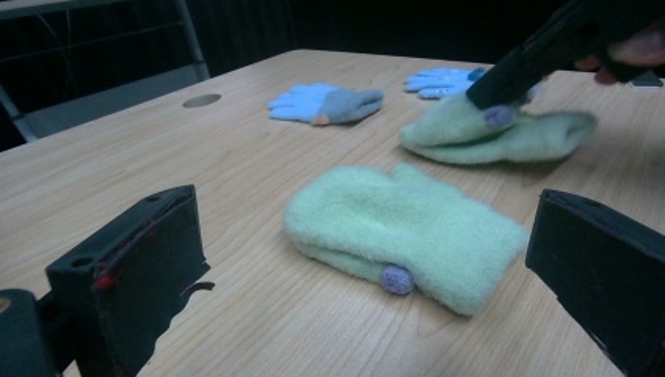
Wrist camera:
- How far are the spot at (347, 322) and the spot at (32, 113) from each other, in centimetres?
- roughly 173.2 centimetres
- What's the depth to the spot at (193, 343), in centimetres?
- Roughly 15.0 centimetres from the viewpoint.
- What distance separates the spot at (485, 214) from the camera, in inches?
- 6.7 inches or so.
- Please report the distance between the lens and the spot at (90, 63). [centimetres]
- Roughly 144.6 centimetres from the viewpoint.
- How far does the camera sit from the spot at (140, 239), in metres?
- About 0.068 metres.
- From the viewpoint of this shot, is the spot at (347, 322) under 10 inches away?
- yep
